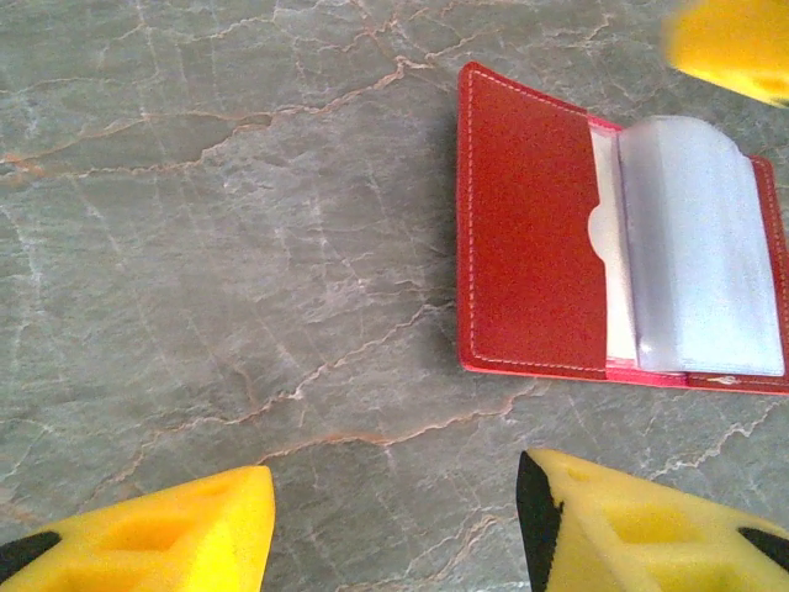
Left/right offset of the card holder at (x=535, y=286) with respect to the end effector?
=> right 4.5 centimeters
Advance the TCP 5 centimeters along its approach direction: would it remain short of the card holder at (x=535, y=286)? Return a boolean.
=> true
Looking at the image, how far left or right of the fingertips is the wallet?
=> right 8.4 centimeters
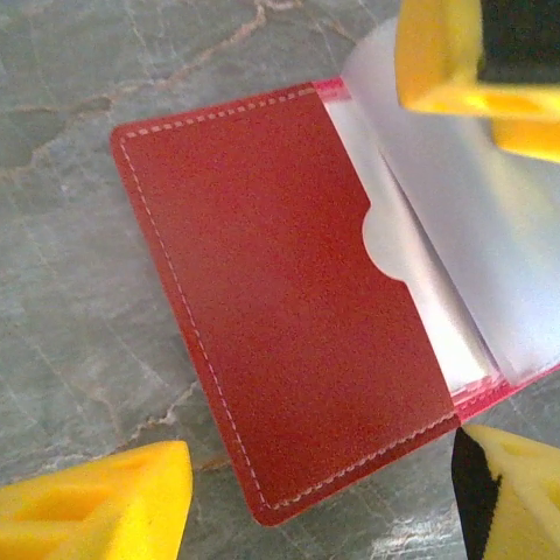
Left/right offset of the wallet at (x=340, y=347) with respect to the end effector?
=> right 0.5 centimeters
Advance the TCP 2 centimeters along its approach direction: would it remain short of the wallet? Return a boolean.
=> true
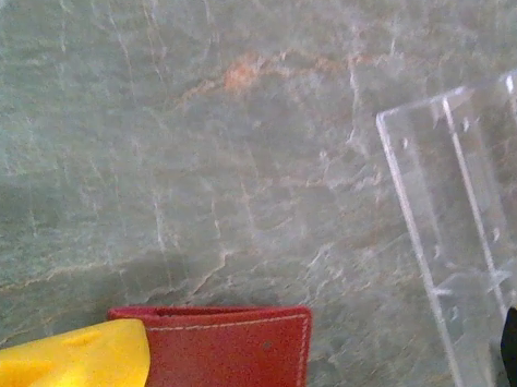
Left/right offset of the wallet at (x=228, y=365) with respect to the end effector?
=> left 3.2 centimeters
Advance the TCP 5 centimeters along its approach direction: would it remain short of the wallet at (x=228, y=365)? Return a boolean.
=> false
